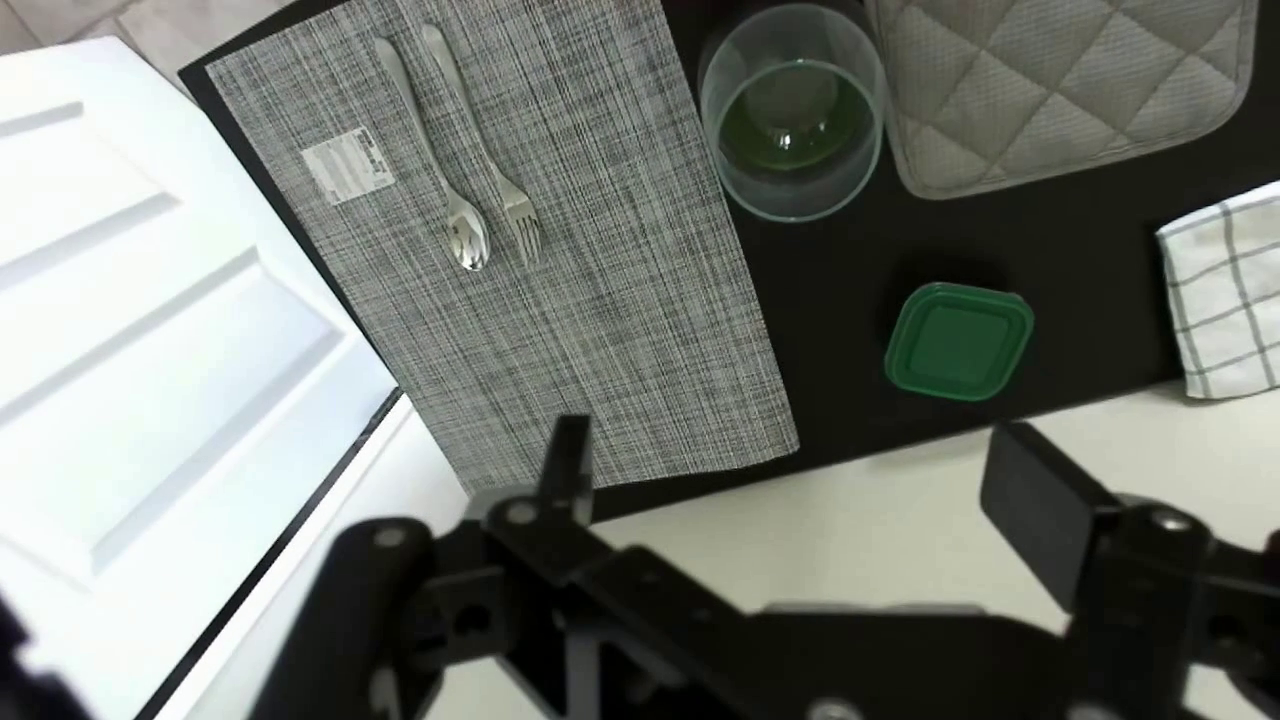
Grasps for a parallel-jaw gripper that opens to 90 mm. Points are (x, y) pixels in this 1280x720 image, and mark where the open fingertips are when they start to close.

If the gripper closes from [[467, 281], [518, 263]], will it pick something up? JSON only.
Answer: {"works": false, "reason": "misses"}

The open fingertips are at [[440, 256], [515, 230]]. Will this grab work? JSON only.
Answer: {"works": true}

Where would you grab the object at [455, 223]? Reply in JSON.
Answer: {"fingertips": [[438, 240], [504, 236]]}

